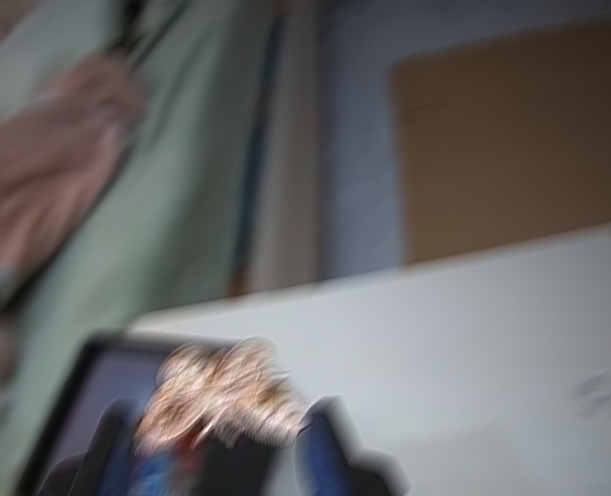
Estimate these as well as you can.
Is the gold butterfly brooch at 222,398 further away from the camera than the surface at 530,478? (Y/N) N
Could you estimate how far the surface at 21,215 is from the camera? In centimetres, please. 45.0 centimetres
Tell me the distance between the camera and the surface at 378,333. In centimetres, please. 25.8 centimetres
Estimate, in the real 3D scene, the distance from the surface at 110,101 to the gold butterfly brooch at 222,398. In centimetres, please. 50.3 centimetres
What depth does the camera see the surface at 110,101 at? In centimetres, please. 53.5 centimetres
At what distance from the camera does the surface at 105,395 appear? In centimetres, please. 25.6 centimetres
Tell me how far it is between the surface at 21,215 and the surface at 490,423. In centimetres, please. 45.6 centimetres
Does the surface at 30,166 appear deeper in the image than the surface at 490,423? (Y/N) Y
